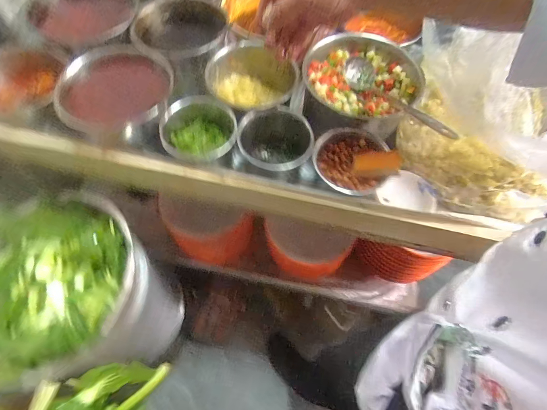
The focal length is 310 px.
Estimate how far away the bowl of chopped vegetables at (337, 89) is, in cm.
51.4
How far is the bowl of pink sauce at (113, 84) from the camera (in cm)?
48.4
